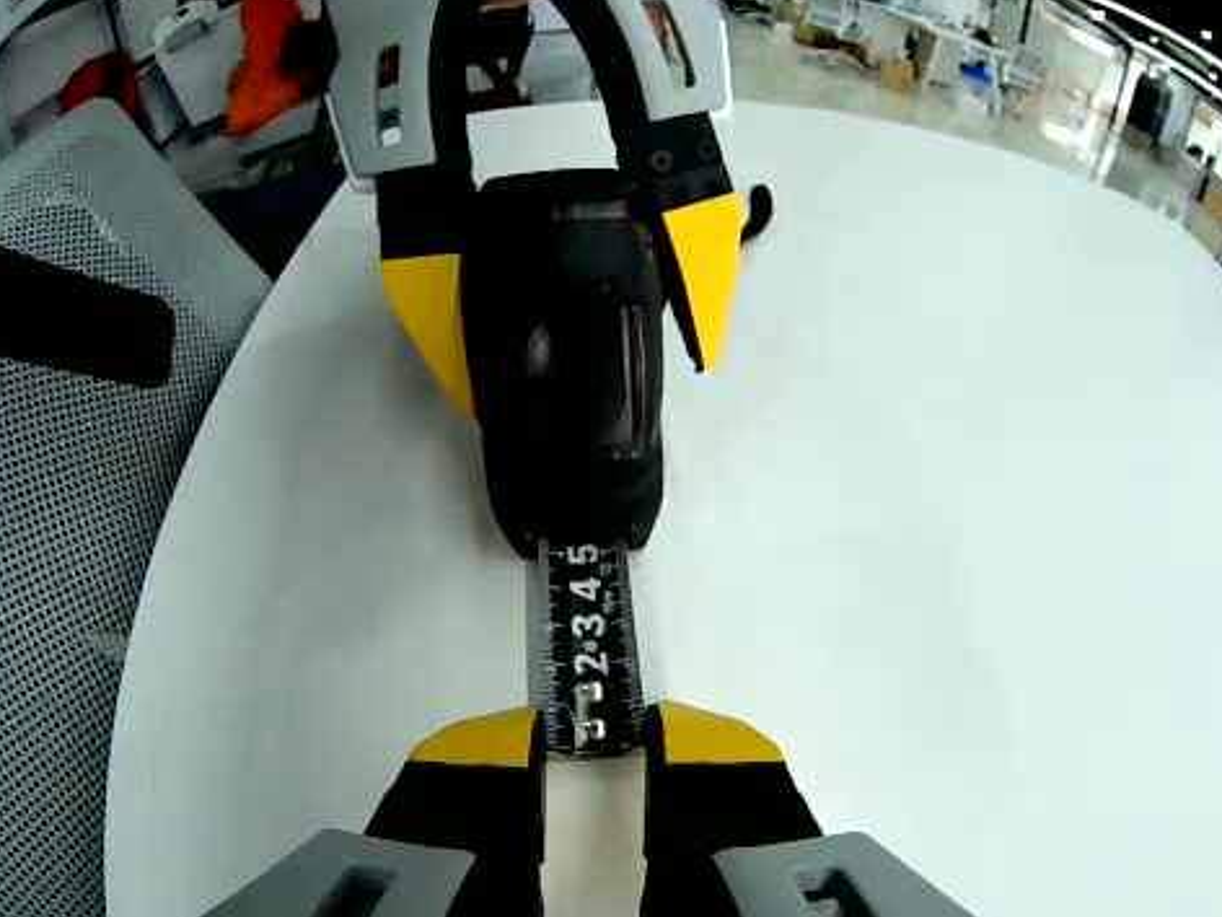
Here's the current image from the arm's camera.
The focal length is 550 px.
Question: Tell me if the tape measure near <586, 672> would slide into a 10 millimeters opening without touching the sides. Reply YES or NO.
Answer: NO.

